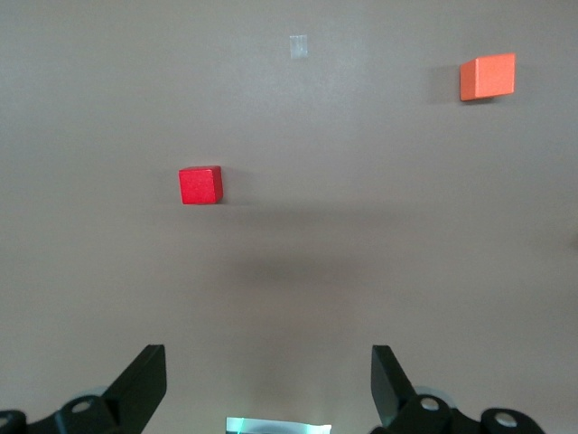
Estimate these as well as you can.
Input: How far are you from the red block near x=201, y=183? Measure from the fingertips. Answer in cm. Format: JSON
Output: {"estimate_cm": 36.9}
